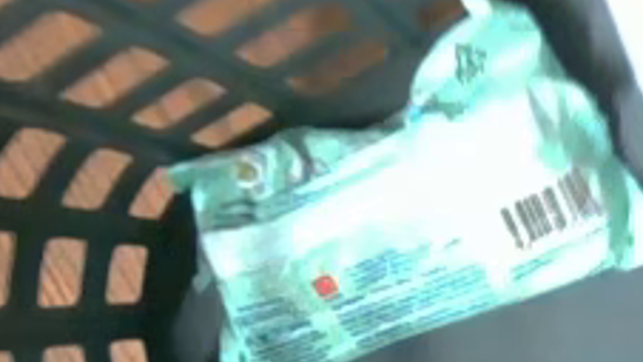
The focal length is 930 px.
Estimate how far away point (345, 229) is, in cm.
22.6
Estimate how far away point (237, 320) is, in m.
0.234
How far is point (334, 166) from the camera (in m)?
0.230
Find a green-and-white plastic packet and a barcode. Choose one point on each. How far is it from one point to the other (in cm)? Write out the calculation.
Green-and-white plastic packet: pixel (388, 229), depth ≈ 22.4 cm
Barcode: pixel (559, 206), depth ≈ 21.9 cm
Difference in the image plane ≈ 4.1 cm
Depth difference = 22.4 − 21.9 = 0.5 cm
Total distance = √(difference in the image plane² + depth difference²) = √(4.1² + 0.5²) = 4.1 cm
